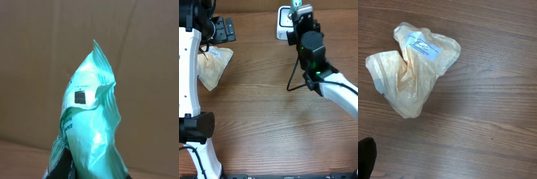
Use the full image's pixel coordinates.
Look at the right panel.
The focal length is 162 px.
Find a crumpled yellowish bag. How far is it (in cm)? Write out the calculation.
Pixel: (416, 66)
Edge pixels: (385, 97), (430, 31)
Apparent size = sqrt((430 - 385)**2 + (97 - 31)**2) = 80 px
Actual size ~ 16.1 cm
Distance = focal length * actual size / apparent size = 162 * 16.1 / 80 = 32.6 cm
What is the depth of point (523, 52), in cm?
37.5
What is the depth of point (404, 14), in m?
0.355
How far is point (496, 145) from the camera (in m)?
0.387
